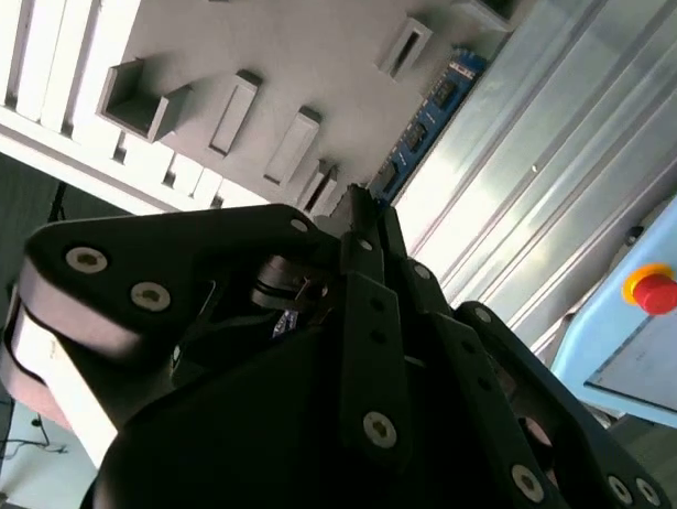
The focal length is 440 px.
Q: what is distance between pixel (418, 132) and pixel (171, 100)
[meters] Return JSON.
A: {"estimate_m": 0.182}
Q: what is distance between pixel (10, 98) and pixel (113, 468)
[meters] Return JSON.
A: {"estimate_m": 0.356}
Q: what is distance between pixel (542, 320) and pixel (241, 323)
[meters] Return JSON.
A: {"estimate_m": 0.354}
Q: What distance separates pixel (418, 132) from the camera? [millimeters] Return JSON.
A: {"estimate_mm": 150}
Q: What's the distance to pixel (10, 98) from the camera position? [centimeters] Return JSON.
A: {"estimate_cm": 30.6}
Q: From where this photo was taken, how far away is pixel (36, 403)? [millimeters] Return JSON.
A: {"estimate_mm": 88}
